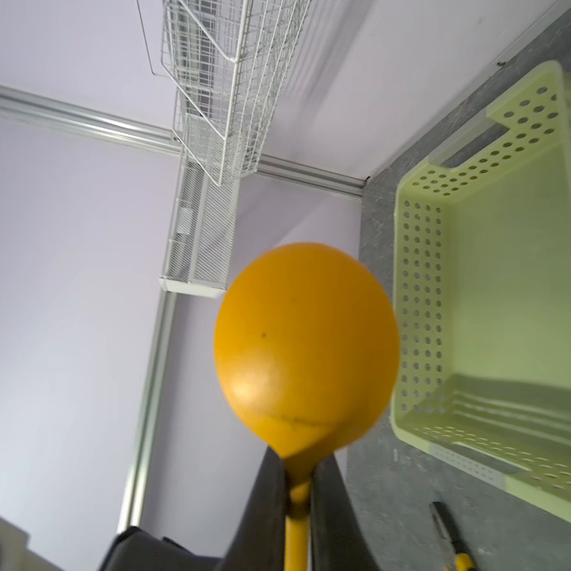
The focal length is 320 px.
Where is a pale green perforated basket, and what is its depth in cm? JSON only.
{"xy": [530, 393], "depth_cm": 30.3}
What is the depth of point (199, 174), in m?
0.663
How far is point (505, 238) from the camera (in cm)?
35.0
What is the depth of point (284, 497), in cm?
7.2
